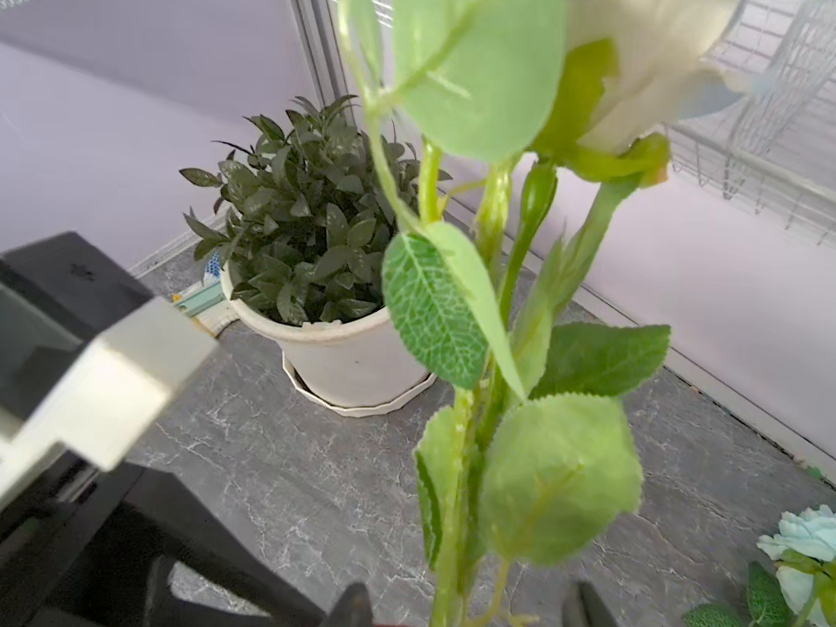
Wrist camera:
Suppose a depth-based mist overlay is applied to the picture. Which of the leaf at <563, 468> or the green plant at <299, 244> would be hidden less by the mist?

the leaf

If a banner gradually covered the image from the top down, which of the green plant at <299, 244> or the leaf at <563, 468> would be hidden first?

the green plant

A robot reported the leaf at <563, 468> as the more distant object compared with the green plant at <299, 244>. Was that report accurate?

no

